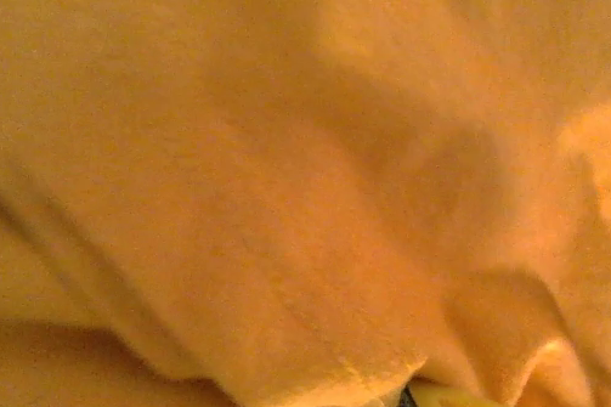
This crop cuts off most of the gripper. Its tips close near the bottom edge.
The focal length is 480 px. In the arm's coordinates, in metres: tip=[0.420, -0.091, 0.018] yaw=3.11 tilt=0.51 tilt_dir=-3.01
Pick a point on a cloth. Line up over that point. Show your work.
Cloth: pixel (267, 177)
Going straight down, the gripper lands at: (319, 402)
Error right in the image ≈ -0.011 m
Error up in the image ≈ 0.048 m
Image right, in the arm's axes = (cos(yaw), sin(yaw)) = (cos(3.11), sin(3.11)) = (-1.000, 0.032)
Image up, in the arm's axes = (-sin(yaw), cos(yaw)) = (-0.032, -1.000)
Move = error right * image right + error up * image up = -0.011 * (-1.000, 0.032) + 0.048 * (-0.032, -1.000) = (0.009, -0.048) m
Goal = tip + move = (0.420, -0.091) + (0.009, -0.048) = (0.429, -0.139) m
Distance to move = sqrt(0.009^2 + (-0.048)^2) = 0.049 m
Already lined up (within 0.02 m)? 0.049 >= 0.02, so no
